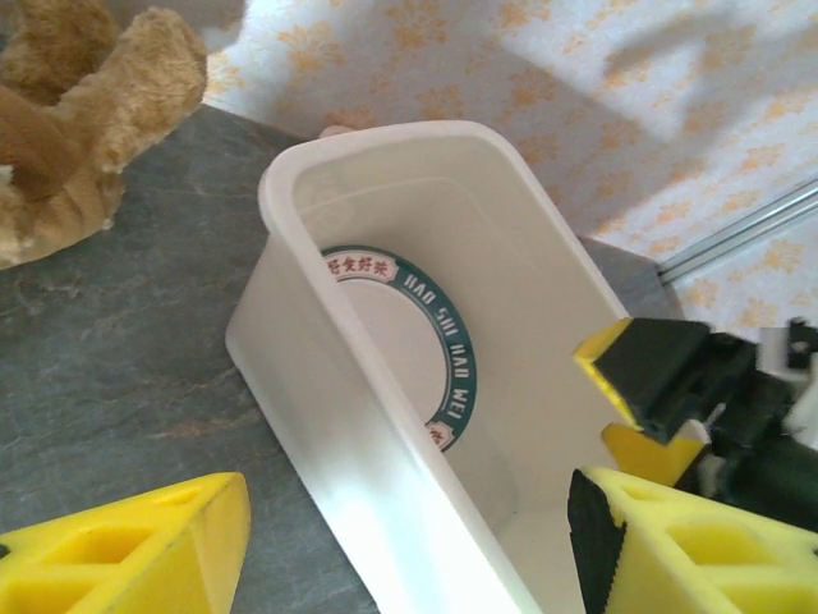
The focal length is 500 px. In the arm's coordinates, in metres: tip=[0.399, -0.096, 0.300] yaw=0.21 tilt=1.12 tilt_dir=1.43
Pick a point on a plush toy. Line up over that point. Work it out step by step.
Plush toy: pixel (92, 95)
Spot straight below the gripper: (142, 579)
Offset right in the image ≈ -0.109 m
Offset up in the image ≈ 0.249 m
Image right, in the arm's axes = (cos(yaw), sin(yaw)) = (cos(0.21), sin(0.21)) = (0.978, 0.208)
Image up, in the arm's axes = (-sin(yaw), cos(yaw)) = (-0.208, 0.978)
Move = offset right × image right + offset up × image up = -0.109 × (0.978, 0.208) + 0.249 × (-0.208, 0.978) = (-0.158, 0.221) m
Target = tip + move = (0.399, -0.096) + (-0.158, 0.221) = (0.241, 0.125) m
Distance to move = √((-0.158)² + 0.221²) = 0.272 m
Lined up to begin with (within 0.02 m)? 0.272 ≥ 0.02, so no
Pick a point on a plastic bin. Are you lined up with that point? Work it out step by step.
Plastic bin: pixel (458, 530)
Spot straight below the gripper: (142, 579)
Offset right in the image ≈ 0.098 m
Offset up in the image ≈ 0.014 m
Image right, in the arm's axes = (cos(yaw), sin(yaw)) = (cos(0.21), sin(0.21)) = (0.978, 0.208)
Image up, in the arm's axes = (-sin(yaw), cos(yaw)) = (-0.208, 0.978)
Move = offset right × image right + offset up × image up = 0.098 × (0.978, 0.208) + 0.014 × (-0.208, 0.978) = (0.093, 0.034) m
Target = tip + move = (0.399, -0.096) + (0.093, 0.034) = (0.492, -0.062) m
Distance to move = √(0.093² + 0.034²) = 0.099 m
Lined up (within 0.02 m)? 0.099 ≥ 0.02, so no
